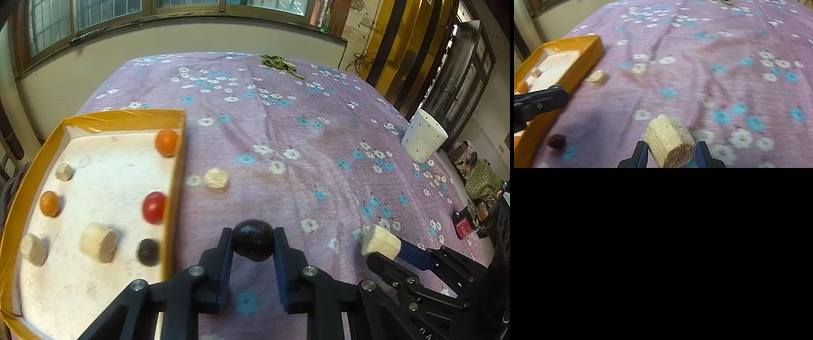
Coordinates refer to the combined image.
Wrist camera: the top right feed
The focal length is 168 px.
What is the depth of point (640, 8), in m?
0.489
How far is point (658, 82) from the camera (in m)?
0.231
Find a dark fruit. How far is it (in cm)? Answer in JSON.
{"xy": [556, 140], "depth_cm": 17.8}
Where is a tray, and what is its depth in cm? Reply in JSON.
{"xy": [581, 67], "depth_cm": 26.3}
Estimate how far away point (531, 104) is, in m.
0.096
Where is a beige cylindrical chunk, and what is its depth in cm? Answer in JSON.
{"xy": [669, 145], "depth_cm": 10.6}
